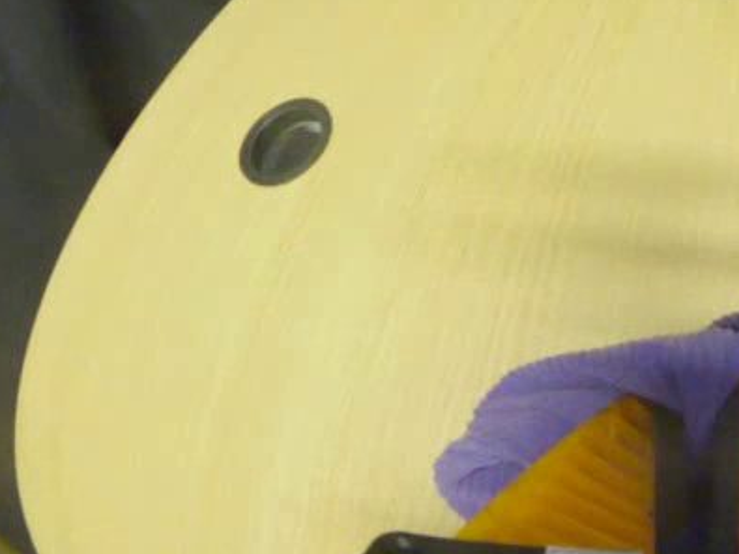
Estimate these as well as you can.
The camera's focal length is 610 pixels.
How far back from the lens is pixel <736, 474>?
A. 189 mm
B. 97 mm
B.

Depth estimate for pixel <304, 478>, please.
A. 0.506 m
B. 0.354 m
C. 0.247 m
C.

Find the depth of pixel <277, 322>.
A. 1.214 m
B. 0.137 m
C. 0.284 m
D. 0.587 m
C.

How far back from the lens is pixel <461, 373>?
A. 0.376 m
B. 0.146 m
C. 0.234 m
C.

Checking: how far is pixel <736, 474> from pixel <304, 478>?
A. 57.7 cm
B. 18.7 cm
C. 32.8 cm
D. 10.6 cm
B.

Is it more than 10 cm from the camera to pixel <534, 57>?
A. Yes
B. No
A.

